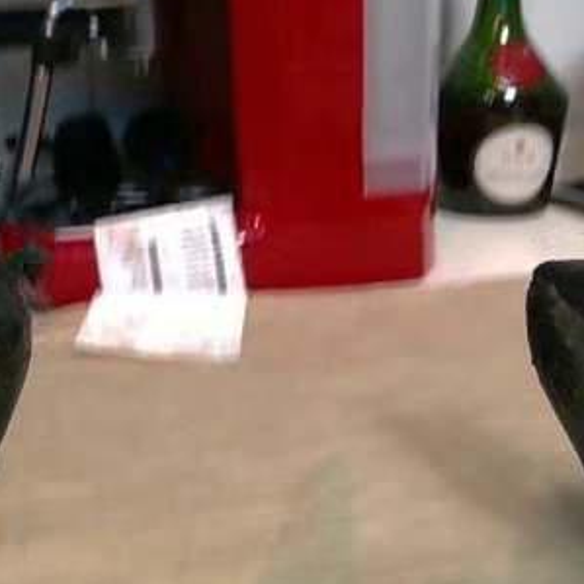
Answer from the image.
> Setting something down next to the paper slip but not between the dark bottle located at <504, 104> and the paper slip, which side of the paper slip should it go, left or right?
left
> Seen from in front of a backlit sign showing this photo, does the paper slip appear to the right or left of the dark bottle located at <504, 104>?
left
